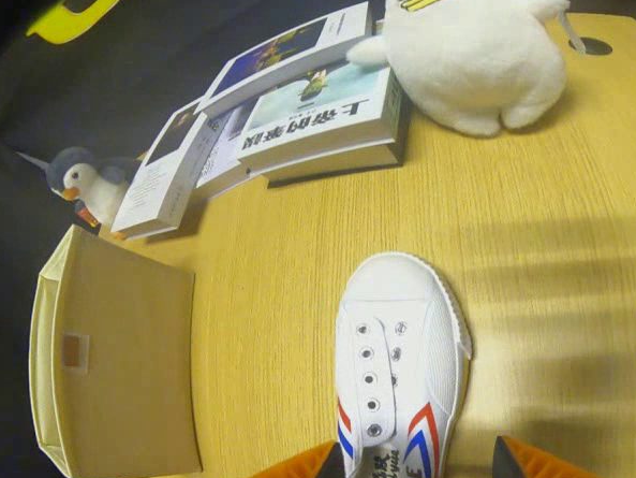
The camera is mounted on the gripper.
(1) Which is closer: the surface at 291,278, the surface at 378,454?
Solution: The surface at 378,454 is closer.
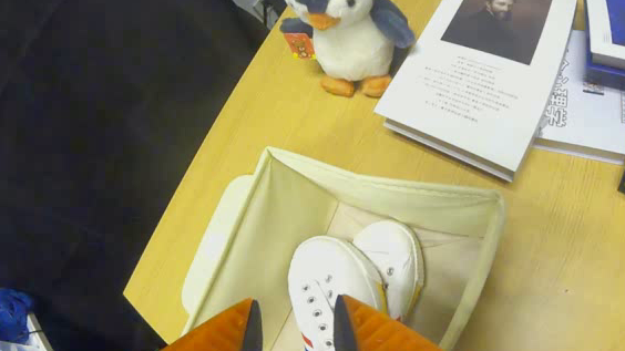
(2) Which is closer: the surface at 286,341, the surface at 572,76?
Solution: The surface at 572,76 is closer.
